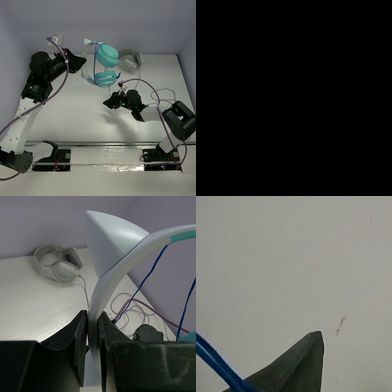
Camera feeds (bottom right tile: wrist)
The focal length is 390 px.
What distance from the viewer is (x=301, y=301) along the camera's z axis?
0.298 meters

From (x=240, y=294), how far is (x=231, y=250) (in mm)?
52

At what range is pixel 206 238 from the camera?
0.431 m

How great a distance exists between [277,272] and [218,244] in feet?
0.346

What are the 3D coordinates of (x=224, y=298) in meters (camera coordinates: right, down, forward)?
(-0.061, 0.003, 0.375)

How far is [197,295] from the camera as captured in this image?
410 millimetres

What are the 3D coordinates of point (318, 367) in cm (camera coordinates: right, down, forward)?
(0.9, 2.5, 13.5)

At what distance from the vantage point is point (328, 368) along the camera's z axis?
262 millimetres

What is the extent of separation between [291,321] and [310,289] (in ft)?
0.096

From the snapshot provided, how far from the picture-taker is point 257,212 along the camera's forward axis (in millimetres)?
375

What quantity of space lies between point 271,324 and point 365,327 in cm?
9.3

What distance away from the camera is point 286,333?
301 mm

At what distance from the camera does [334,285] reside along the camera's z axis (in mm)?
278

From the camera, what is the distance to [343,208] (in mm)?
292

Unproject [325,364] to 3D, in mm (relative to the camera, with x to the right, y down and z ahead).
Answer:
(22, 48, 265)

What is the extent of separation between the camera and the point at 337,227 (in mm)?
292
